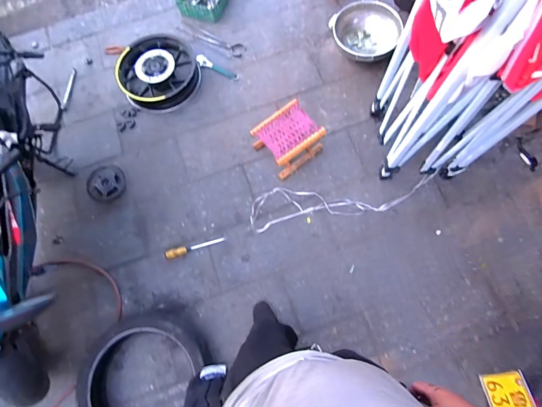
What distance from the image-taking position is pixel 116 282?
1.622 meters

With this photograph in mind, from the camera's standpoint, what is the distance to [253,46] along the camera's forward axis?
2.039 m

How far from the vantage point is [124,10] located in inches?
86.02

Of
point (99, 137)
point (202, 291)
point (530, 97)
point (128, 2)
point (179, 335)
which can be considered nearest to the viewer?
point (530, 97)

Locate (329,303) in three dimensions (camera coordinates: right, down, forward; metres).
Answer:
(0.282, 0.477, 1.562)

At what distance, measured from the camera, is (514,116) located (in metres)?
1.205

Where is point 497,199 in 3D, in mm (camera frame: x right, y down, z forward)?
(1182, -20, 1699)

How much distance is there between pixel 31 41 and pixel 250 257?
2.086m

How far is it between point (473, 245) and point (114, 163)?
1928mm

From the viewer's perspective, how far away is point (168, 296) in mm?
1609

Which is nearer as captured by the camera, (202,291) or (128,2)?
(202,291)

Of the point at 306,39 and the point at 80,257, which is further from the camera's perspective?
the point at 306,39

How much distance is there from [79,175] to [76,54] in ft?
2.933

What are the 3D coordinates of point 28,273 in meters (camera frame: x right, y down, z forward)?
(-0.837, 0.242, 1.128)

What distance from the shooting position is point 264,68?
6.531ft

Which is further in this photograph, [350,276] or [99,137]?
[99,137]

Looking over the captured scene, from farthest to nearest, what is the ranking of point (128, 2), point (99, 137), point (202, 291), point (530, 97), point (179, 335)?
1. point (128, 2)
2. point (99, 137)
3. point (202, 291)
4. point (179, 335)
5. point (530, 97)

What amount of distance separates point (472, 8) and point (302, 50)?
1.439 metres

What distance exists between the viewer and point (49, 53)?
83.51 inches

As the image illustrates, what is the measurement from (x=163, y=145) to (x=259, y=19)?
1.054 meters

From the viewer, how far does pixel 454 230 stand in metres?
1.661

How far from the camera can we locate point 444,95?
1.028 meters

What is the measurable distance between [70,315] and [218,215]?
0.864 meters
